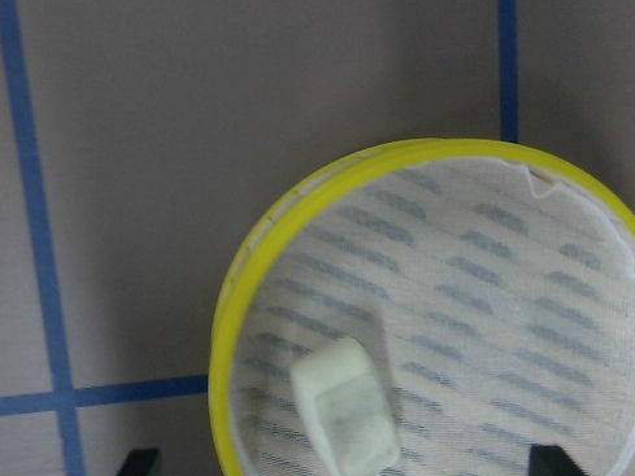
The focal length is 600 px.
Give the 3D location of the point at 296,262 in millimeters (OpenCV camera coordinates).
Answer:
(-10, 11, 273)

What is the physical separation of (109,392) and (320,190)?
15.7 centimetres

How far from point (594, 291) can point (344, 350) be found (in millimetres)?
127

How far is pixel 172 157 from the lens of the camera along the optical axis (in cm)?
29.2

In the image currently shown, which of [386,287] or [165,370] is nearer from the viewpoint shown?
[386,287]

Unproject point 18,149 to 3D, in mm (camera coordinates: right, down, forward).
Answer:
(-142, -42, 281)

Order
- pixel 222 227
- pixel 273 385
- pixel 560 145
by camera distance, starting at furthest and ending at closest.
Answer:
pixel 560 145 > pixel 222 227 > pixel 273 385

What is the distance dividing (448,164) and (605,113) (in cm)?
11.4

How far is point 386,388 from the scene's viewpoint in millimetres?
289

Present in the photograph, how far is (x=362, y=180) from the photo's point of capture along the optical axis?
23.9 centimetres

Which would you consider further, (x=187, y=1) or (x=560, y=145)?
(x=560, y=145)

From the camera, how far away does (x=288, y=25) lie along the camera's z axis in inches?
11.56

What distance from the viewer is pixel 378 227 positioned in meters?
0.28

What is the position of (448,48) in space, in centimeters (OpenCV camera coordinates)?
(6.6, -9.6, 30.8)

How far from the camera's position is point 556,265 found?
292 mm

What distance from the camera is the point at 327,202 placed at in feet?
0.78

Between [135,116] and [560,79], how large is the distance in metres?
0.22

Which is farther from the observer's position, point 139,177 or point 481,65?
point 481,65

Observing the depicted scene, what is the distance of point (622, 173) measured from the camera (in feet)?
1.09

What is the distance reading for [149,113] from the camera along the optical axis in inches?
11.35

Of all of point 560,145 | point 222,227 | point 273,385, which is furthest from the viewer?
point 560,145

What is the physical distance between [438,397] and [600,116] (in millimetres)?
173

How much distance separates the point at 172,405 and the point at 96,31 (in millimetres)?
188
